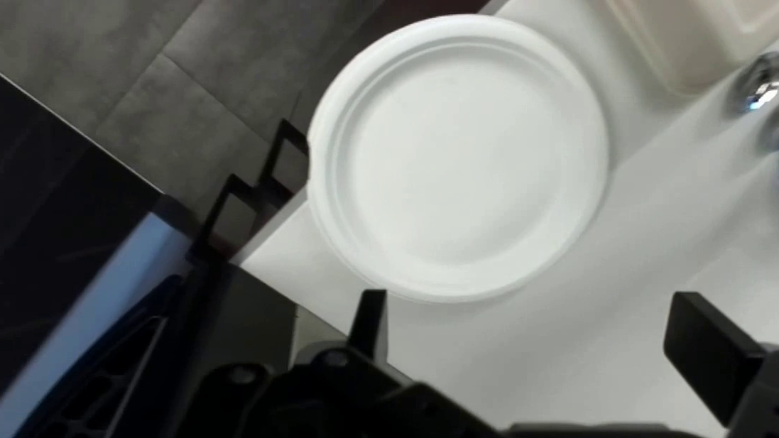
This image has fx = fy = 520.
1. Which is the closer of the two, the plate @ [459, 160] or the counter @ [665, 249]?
The plate.
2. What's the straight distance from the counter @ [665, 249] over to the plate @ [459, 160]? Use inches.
8.3 in
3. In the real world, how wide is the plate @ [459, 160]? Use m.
0.211 m, roughly.
